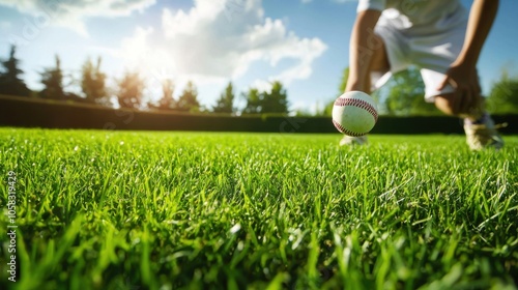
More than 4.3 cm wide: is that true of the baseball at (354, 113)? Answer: Yep
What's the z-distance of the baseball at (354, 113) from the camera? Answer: 76.4 cm
